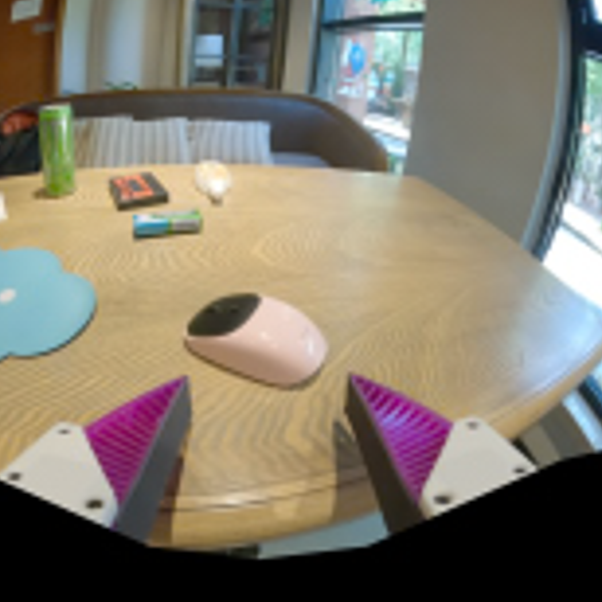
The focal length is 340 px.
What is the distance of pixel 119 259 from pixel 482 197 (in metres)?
1.149

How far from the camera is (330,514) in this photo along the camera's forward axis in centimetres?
16.9

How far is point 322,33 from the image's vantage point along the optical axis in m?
1.832

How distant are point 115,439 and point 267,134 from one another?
1.463 m

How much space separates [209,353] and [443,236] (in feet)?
1.350

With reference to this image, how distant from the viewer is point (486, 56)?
827 mm

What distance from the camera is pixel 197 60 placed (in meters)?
1.945

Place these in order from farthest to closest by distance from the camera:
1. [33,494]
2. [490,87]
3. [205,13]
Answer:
[205,13] > [490,87] > [33,494]

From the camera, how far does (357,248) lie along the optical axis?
420mm

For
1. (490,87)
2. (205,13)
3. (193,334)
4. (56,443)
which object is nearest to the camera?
(56,443)

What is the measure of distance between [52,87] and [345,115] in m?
2.522

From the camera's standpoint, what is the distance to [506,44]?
730mm

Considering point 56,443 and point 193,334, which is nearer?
point 56,443

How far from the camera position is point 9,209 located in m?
0.376

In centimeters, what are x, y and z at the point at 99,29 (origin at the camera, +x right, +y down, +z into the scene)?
(-156.2, -212.4, 169.6)

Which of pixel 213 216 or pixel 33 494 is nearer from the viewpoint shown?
pixel 33 494

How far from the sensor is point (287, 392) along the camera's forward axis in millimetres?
233

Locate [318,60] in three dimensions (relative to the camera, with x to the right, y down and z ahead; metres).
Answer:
(0.173, -1.647, 1.953)

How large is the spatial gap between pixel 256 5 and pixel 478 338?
283.6 centimetres

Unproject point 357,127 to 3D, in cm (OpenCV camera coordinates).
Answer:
(24.9, -69.5, 125.5)

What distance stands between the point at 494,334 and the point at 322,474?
0.237 metres

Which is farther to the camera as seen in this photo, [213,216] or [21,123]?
[21,123]

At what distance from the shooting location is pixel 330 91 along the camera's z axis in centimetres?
206.9
